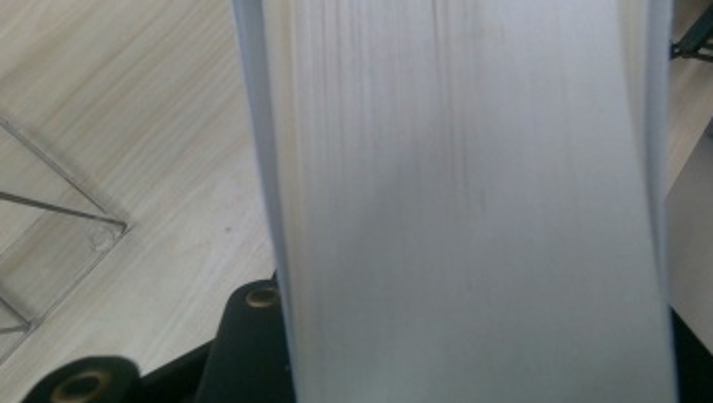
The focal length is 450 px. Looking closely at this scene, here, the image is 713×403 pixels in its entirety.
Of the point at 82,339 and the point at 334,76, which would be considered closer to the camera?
the point at 334,76

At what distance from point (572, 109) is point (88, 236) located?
0.308m

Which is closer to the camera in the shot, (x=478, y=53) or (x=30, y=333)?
(x=478, y=53)

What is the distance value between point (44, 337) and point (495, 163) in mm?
315

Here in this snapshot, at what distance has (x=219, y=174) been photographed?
0.303m

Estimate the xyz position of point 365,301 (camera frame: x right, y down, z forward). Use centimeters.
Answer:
(0.1, 1.3, 6.0)

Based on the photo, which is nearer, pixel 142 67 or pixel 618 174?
pixel 618 174

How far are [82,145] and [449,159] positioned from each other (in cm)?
31.1

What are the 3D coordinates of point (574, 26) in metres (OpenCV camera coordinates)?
(0.030, -0.024, 0.060)

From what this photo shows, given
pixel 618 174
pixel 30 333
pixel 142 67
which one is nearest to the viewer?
pixel 618 174

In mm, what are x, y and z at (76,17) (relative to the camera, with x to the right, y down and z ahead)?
(-193, -127, 317)

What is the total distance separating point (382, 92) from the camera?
0.060m

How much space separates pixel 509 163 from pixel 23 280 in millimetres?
324

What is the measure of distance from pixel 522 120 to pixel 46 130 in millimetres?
333

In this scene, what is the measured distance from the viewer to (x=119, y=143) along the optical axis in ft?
0.997

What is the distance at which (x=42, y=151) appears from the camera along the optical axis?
0.301 m

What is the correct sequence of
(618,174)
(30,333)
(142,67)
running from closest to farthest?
(618,174)
(30,333)
(142,67)

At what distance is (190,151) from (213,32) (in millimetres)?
87

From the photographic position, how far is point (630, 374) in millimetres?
58

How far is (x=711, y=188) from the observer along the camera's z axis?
39.3 cm

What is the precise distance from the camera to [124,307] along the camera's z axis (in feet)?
0.941

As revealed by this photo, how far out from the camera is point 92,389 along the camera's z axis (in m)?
0.066

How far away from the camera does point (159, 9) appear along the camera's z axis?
32.1cm
